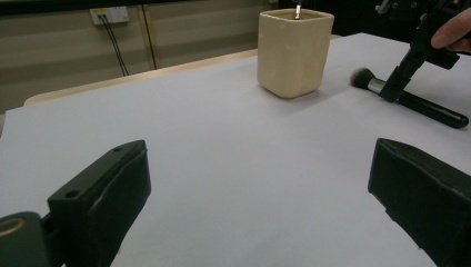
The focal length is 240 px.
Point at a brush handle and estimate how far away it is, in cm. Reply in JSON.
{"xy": [437, 112], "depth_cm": 30.3}
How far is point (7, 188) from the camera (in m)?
0.22
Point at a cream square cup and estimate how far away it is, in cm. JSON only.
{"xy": [293, 40], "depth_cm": 30.1}
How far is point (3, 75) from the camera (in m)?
1.12
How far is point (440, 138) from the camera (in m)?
0.28
